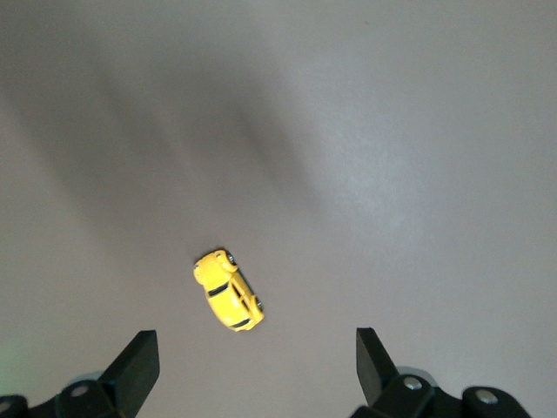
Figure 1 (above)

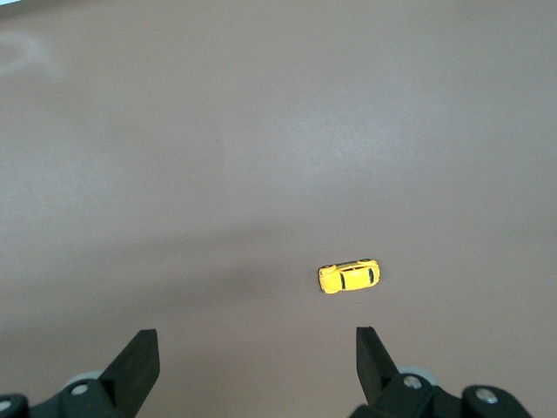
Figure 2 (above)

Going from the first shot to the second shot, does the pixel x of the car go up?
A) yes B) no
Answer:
A
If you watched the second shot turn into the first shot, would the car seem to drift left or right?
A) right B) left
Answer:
B
